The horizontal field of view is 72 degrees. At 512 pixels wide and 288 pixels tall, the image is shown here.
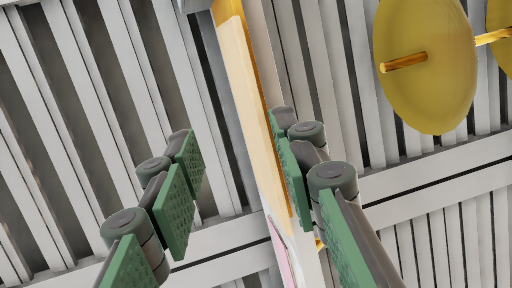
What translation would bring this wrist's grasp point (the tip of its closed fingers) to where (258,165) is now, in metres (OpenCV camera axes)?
(0.012, 0.011, 0.099)

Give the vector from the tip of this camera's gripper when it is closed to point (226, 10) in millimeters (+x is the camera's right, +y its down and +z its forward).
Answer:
(-10, -94, 62)

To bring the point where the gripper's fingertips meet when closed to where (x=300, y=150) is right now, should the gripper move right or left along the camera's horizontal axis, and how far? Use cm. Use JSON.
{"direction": "right", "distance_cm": 2.7}

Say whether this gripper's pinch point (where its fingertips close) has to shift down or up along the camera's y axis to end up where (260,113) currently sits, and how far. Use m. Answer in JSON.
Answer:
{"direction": "up", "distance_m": 0.024}

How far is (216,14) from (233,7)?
0.304ft

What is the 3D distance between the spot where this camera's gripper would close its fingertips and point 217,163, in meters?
0.28

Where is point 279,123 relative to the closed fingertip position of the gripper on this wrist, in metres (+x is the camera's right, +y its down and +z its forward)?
(0.021, -0.015, -0.010)

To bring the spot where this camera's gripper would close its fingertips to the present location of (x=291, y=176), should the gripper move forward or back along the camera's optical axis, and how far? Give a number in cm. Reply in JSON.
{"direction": "back", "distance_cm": 5.3}

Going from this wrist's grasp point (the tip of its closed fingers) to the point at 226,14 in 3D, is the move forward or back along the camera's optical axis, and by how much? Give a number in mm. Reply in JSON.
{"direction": "forward", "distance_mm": 67}

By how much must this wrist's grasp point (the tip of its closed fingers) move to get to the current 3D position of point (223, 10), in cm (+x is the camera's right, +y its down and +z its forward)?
(-1.3, -9.9, 7.5)

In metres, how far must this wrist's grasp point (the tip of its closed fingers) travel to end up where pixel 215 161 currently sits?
0.28

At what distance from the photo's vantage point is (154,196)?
0.13 meters

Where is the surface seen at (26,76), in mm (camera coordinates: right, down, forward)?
(-251, -74, 385)

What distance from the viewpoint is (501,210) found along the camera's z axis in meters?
0.57

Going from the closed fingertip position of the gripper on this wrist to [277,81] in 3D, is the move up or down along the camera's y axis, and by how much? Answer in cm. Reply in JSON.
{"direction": "up", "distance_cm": 4.9}

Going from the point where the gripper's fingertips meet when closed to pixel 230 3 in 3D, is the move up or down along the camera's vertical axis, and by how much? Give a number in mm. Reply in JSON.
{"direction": "up", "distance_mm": 89}

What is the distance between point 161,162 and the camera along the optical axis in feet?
0.49

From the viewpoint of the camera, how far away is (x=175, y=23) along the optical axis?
0.40 meters
